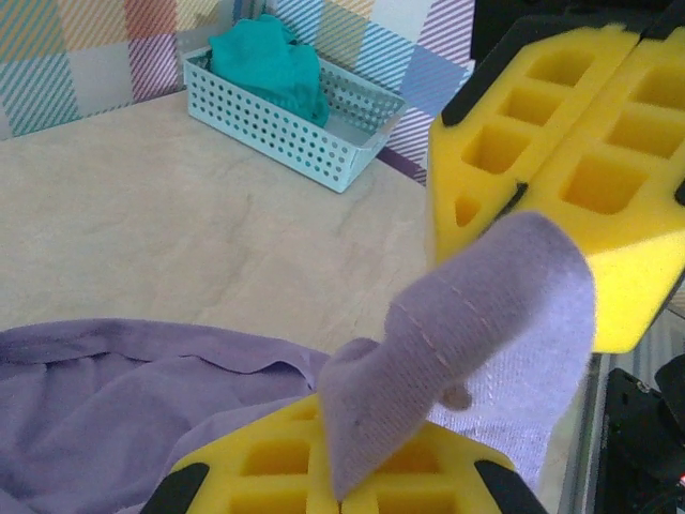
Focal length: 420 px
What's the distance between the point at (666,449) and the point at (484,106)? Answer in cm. Roughly 43.7 centimetres.
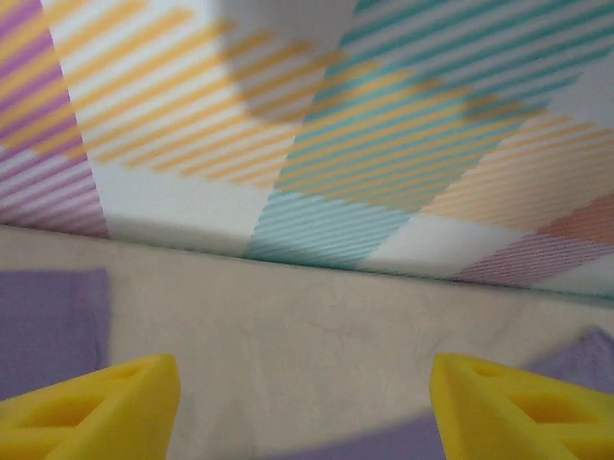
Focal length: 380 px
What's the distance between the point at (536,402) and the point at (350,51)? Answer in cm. Roughly 10.8 centimetres.
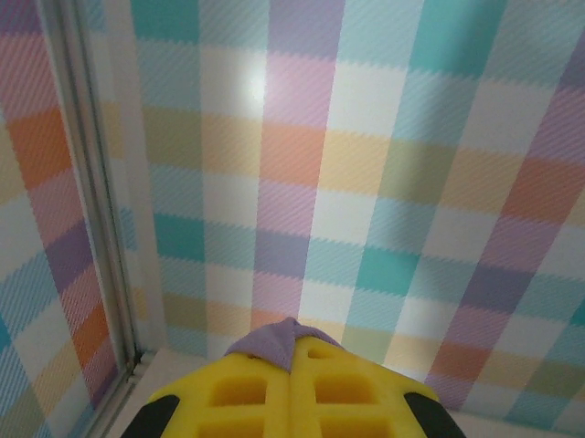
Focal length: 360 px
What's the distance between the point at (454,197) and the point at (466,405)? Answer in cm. Roughly 46.8 centimetres.
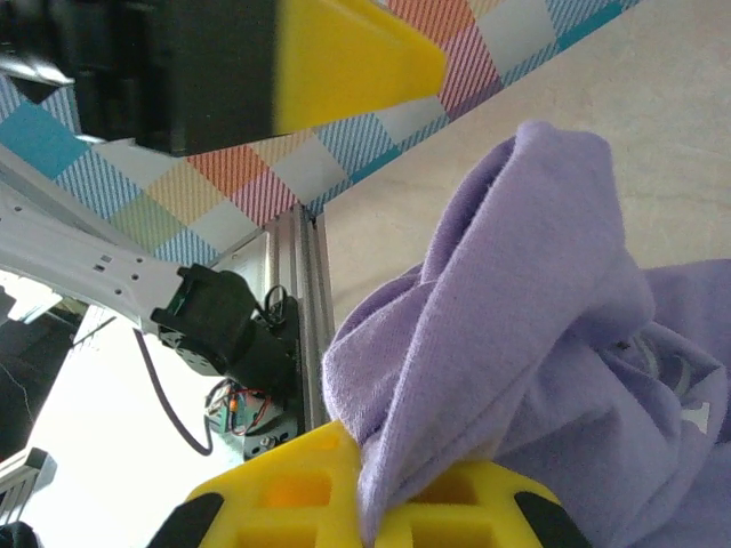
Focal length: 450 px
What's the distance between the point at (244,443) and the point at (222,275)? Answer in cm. Roughly 17.1 centimetres.
